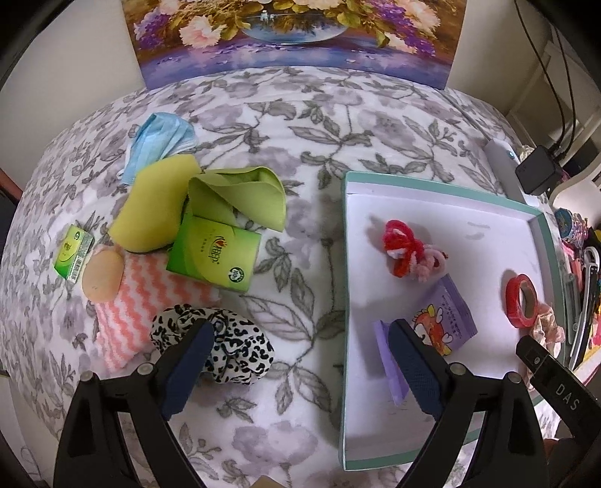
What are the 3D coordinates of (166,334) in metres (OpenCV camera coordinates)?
(-0.092, 0.054, 0.135)

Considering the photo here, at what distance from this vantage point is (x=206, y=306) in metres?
0.166

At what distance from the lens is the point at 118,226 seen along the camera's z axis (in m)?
0.155

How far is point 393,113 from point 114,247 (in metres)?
0.364

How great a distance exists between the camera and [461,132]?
0.237 m

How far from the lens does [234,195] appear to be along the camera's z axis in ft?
0.419

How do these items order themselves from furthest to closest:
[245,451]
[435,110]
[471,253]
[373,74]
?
[373,74], [435,110], [471,253], [245,451]

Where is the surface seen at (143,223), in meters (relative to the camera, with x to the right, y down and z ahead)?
(-0.126, -0.028, 0.154)

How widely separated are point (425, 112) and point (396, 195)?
0.552 feet

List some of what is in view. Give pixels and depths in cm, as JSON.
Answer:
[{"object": "red yarn bow", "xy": [408, 253], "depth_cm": 16.2}, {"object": "baby wipes pack", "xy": [443, 327], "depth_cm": 14.2}, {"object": "floral desk", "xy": [301, 124], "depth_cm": 23.6}]

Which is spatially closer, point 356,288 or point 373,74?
point 356,288

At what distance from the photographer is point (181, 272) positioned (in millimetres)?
146

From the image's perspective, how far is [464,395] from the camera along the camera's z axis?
0.167 feet

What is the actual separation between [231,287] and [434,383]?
0.438 ft

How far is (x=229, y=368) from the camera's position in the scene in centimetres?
13.5

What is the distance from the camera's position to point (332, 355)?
16.2 cm

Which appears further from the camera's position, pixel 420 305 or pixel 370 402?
pixel 420 305

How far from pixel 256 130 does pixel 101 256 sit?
21.2 cm
